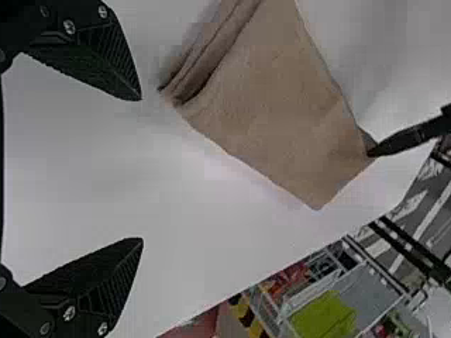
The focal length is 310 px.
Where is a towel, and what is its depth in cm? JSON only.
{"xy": [251, 89], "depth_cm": 34.9}
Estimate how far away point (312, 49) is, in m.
0.373
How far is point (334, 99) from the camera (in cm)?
43.8
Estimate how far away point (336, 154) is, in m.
0.506
